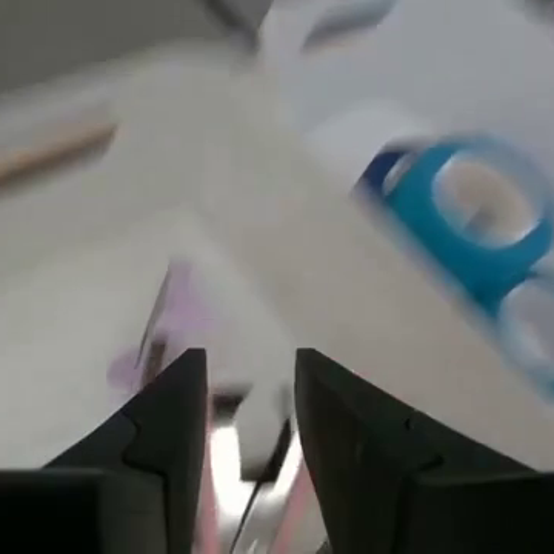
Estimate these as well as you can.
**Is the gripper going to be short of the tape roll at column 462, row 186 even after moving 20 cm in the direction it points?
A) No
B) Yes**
A

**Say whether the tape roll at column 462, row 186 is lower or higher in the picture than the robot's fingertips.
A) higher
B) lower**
A

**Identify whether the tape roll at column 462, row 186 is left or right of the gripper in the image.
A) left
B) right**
B

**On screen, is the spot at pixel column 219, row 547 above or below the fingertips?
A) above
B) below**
B

